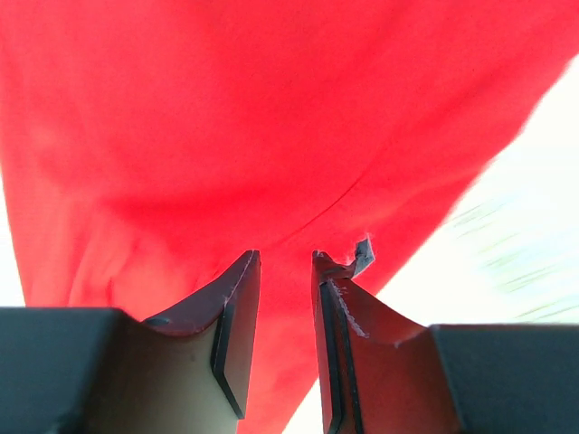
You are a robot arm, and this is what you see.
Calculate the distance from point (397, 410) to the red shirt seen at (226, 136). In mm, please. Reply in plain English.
A string stretched from point (397, 410) to the red shirt seen at (226, 136) would measure 158 mm.
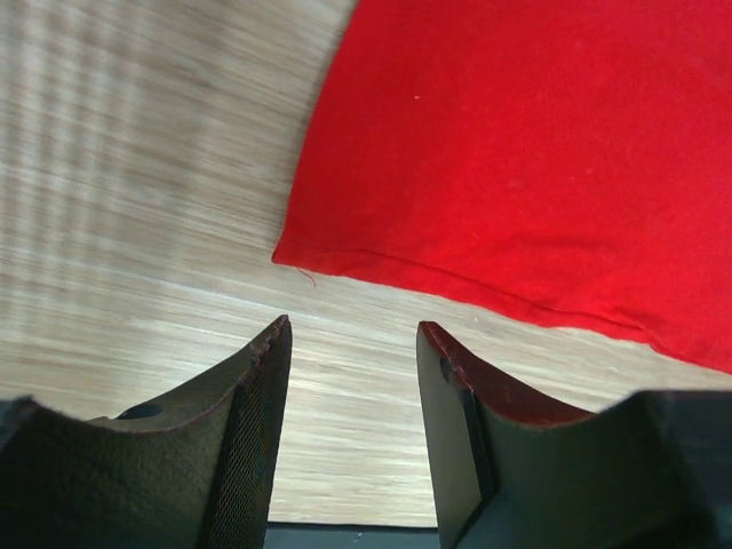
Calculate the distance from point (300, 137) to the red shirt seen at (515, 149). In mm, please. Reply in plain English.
A string stretched from point (300, 137) to the red shirt seen at (515, 149) would measure 77 mm.
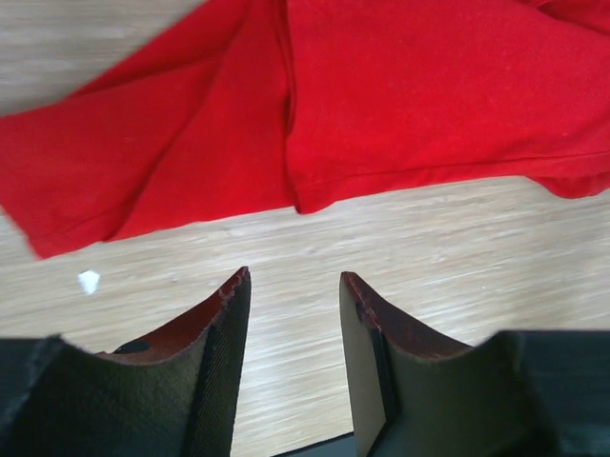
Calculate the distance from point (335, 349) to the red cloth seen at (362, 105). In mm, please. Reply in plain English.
A string stretched from point (335, 349) to the red cloth seen at (362, 105) would measure 193 mm.
